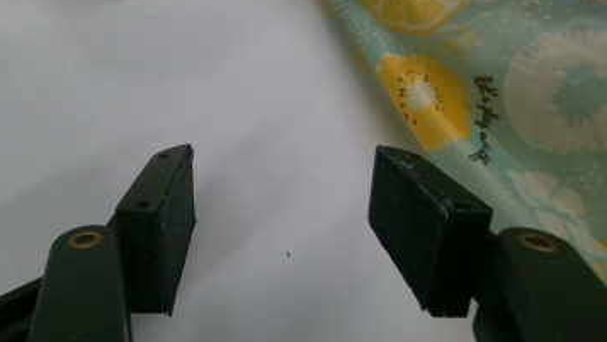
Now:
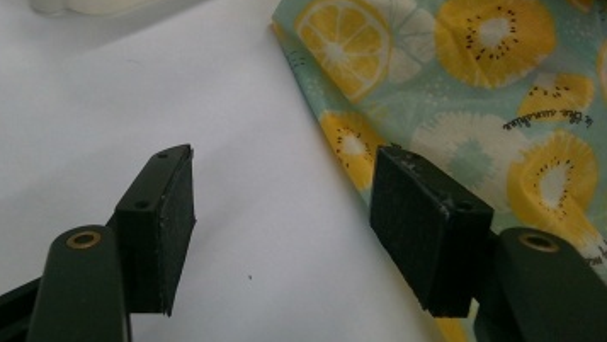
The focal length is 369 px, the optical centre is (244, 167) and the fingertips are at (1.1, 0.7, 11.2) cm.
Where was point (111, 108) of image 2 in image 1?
[133, 70]
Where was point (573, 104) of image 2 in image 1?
out of view
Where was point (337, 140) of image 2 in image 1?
[399, 93]
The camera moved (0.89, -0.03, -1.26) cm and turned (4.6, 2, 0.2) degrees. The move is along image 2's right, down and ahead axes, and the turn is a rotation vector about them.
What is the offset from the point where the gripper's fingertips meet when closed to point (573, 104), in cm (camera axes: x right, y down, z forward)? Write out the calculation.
Same point in image 1: out of view, so can't triangulate
Depth ≈ 14.5 cm
Right of the camera ≈ 13.1 cm
Down from the camera ≈ -2.5 cm
Offset = (right, down, depth) - fingertips = (13.1, -2.5, 14.5) - (1.1, 0.7, 11.2) = (12.0, -3.2, 3.3) cm
Between the fingers? no
